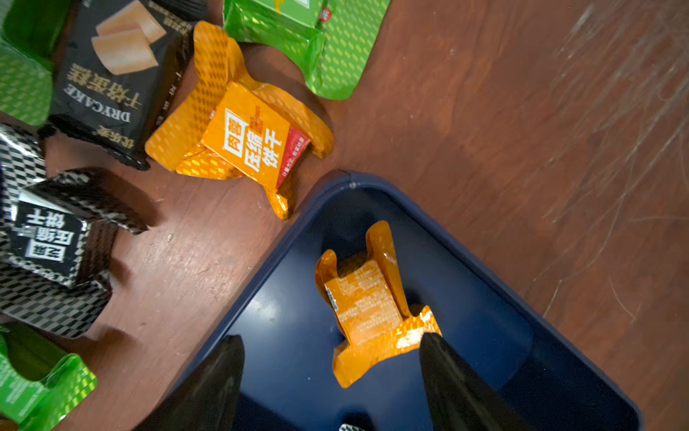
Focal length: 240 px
Estimate the distance from the fingertips to the orange foil packet at pixel <367, 310>.
a: 39 mm
b: 75 mm
a

